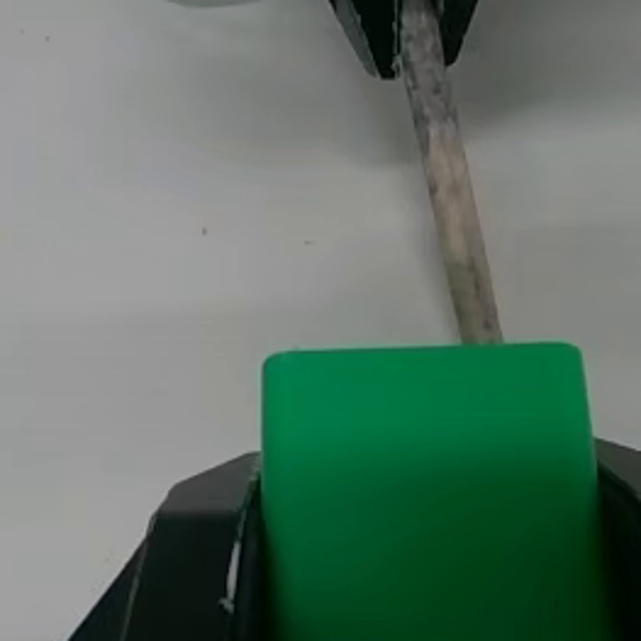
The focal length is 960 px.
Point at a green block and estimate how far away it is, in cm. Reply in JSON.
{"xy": [437, 513], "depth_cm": 7.8}
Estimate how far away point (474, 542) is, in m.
0.077
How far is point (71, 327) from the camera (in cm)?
11.5
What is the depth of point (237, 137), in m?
0.121
